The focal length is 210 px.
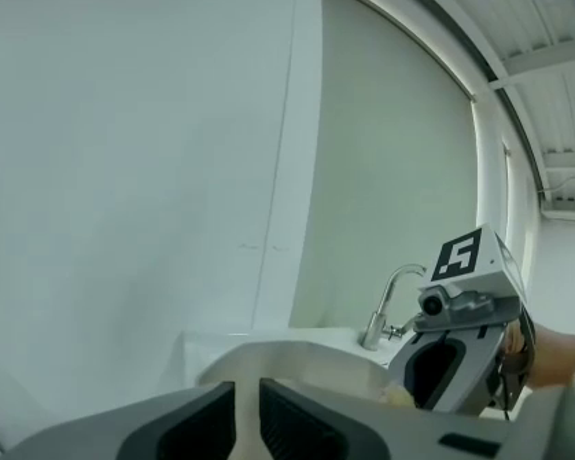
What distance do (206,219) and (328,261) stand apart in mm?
443

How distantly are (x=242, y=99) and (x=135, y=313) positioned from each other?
21.20 inches

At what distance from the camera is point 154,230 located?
367 mm

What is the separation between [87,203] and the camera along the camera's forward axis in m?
0.31

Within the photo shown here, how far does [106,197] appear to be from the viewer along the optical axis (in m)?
0.33

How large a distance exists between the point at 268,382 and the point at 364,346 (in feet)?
1.85

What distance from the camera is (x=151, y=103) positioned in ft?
1.23

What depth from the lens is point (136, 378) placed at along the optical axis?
312 millimetres

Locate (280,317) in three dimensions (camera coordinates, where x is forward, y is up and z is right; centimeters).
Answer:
(47.3, -21.1, -1.2)

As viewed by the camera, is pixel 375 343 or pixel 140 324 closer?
pixel 140 324

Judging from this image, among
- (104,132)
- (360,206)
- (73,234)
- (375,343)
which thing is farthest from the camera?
(360,206)

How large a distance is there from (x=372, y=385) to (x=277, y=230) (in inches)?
14.18

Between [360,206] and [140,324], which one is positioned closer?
[140,324]

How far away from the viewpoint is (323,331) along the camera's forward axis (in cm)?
53.8

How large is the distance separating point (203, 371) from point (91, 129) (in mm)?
521

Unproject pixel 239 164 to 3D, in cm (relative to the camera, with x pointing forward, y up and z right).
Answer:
(44.9, 14.6, -10.0)

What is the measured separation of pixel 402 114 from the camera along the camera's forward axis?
36.18 inches

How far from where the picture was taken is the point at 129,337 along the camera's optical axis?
0.32 m

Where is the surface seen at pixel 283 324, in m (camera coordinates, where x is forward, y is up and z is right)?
(0.476, -0.231, -0.005)

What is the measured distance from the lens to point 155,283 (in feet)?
1.18

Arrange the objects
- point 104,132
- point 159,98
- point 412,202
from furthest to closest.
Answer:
point 412,202
point 159,98
point 104,132

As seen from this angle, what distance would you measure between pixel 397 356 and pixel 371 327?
427mm

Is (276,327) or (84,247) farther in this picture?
(276,327)
